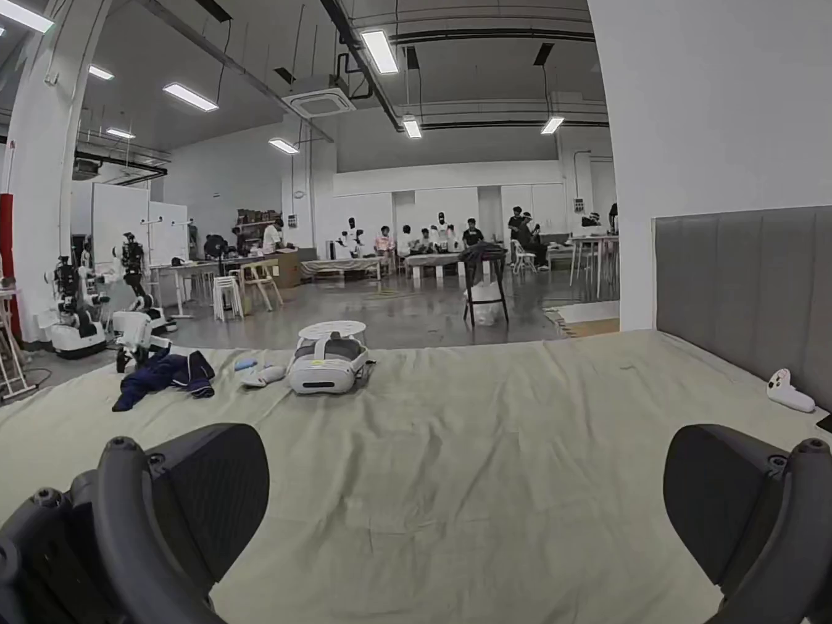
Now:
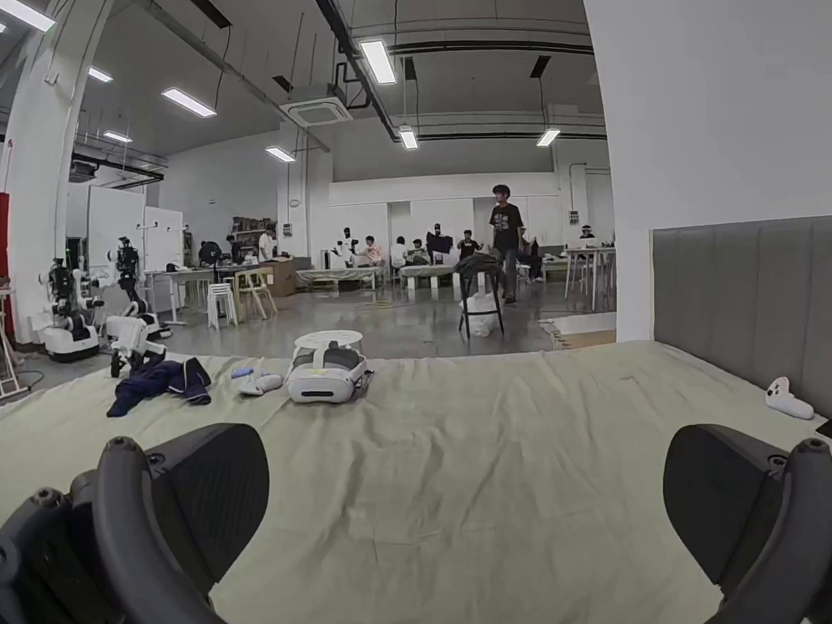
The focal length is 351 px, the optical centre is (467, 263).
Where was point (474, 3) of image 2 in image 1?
out of view
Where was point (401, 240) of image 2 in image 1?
[407, 229]
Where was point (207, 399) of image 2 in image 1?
[210, 392]
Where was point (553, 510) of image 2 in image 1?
[548, 501]
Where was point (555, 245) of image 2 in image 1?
[560, 233]
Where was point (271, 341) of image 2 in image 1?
[277, 332]
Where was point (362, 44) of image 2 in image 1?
[363, 34]
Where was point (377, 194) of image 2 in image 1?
[381, 184]
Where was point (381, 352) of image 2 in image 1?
[384, 342]
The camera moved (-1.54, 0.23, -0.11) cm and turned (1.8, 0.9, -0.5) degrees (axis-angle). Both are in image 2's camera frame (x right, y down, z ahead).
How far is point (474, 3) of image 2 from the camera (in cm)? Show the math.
Match in image 1: out of view, so can't triangulate
Depth ~ 489.6 cm
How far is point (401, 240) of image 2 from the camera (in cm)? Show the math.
Match in image 1: (407, 229)
Lens distortion: small
With the camera's turn undone = (407, 229) rotated by (-1.8, -0.9, 0.5) degrees = (402, 239)
Disparity in x = 402 - 401 = 1 px, too small to triangulate
Depth ~ 719.8 cm
